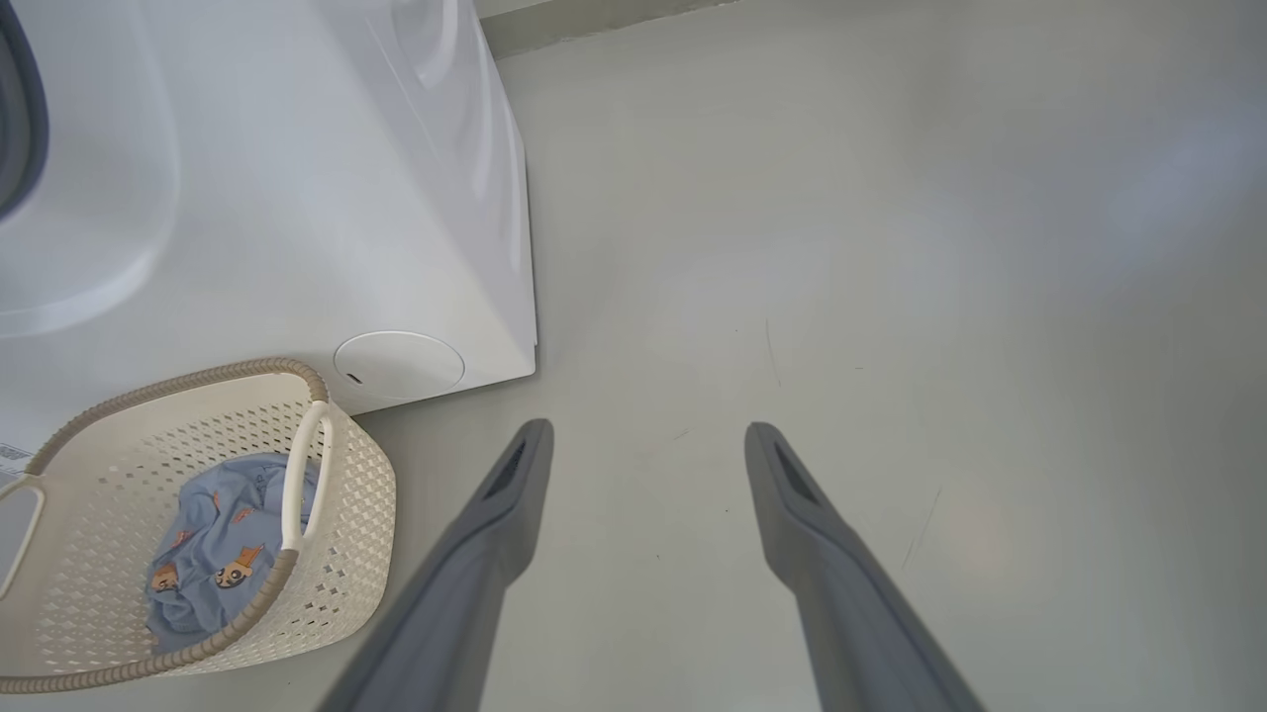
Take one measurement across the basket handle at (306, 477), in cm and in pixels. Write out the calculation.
Actual span ≈ 10.2 cm
Endpoints: (294, 549), (320, 401)
Apparent span = √((320 − 294)² + (549 − 401)²) = 150 px
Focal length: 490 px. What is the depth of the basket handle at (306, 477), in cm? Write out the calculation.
Depth = focal length × actual span ÷ apparent span = 490 × 10.2 ÷ 150 = 33.3 cm
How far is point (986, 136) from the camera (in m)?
0.573
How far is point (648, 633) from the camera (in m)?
0.362
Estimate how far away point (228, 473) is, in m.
0.463
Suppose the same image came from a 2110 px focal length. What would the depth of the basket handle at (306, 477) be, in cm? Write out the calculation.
Depth = focal length × actual span ÷ apparent span = 2110 × 10.2 ÷ 150 = 143.5 cm
